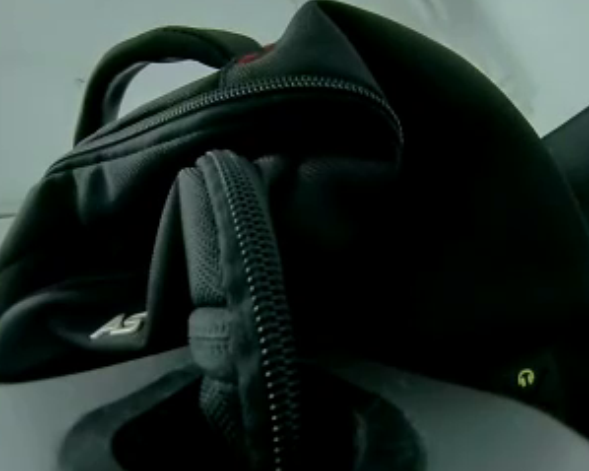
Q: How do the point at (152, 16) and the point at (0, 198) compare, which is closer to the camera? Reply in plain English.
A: The point at (152, 16) sits closer.
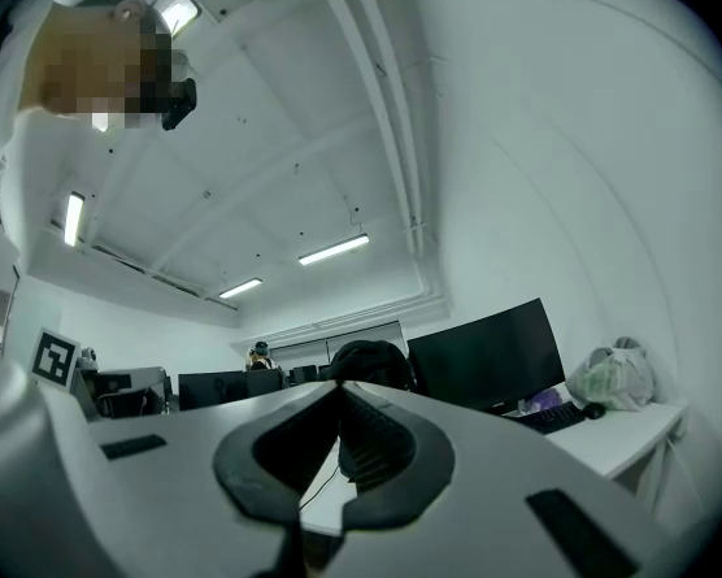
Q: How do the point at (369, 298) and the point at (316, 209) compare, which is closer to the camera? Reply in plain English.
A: The point at (316, 209) sits closer.
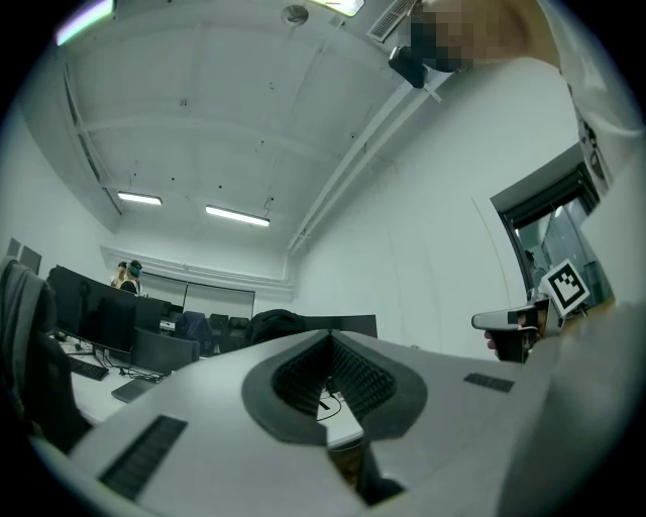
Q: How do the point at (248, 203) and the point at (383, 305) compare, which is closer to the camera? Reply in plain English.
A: The point at (383, 305) sits closer.
